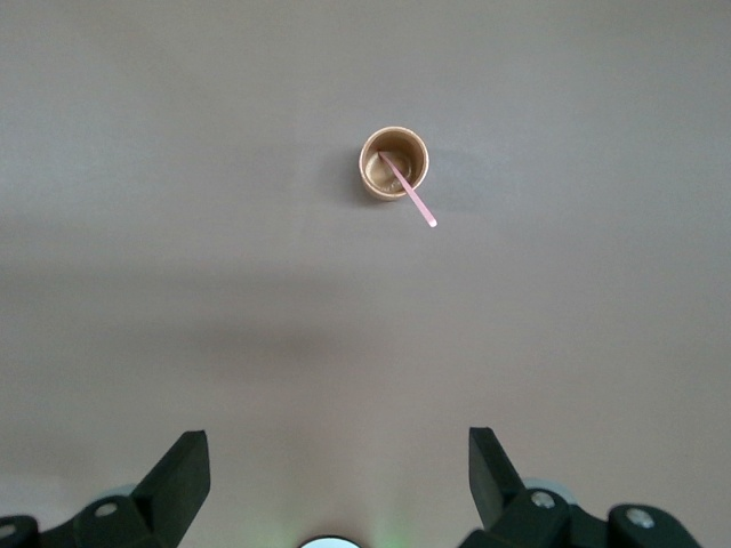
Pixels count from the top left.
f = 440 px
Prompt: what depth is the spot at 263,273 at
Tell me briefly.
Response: From the lens, the spot at 263,273 is about 66.7 cm away.

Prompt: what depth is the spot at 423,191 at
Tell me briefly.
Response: From the lens, the spot at 423,191 is about 64.8 cm away.

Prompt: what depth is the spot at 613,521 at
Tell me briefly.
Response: From the lens, the spot at 613,521 is about 9.6 cm away.

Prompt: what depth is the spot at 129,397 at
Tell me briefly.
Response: From the lens, the spot at 129,397 is about 69.8 cm away.

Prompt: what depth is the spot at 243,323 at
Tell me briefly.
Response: From the lens, the spot at 243,323 is about 67.9 cm away.

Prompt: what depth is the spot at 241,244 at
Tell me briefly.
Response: From the lens, the spot at 241,244 is about 66.1 cm away.

